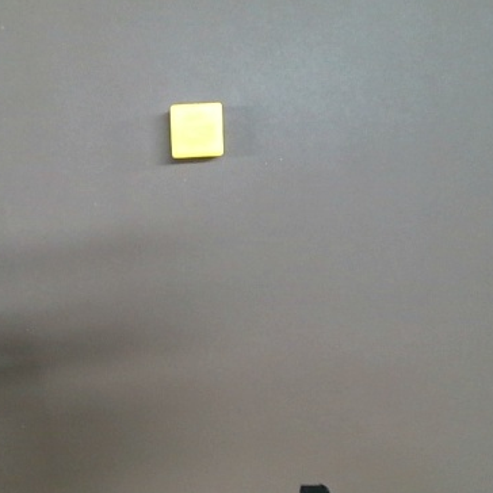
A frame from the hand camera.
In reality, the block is 5.0cm wide.
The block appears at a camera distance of 51.2cm.
